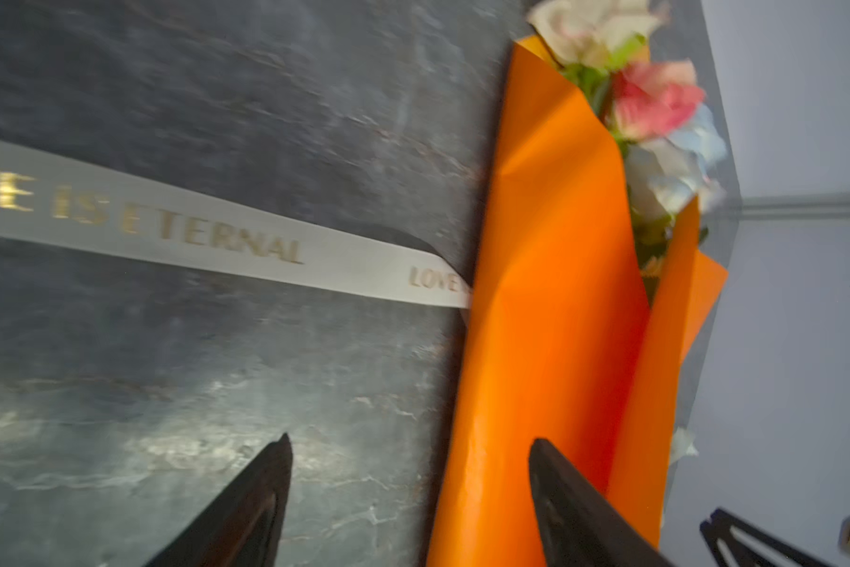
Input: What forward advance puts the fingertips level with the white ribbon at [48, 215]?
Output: 0.03 metres
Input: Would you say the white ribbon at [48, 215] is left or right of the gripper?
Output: left
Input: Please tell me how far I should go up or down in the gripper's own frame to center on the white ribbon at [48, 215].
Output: up by 0.06 metres
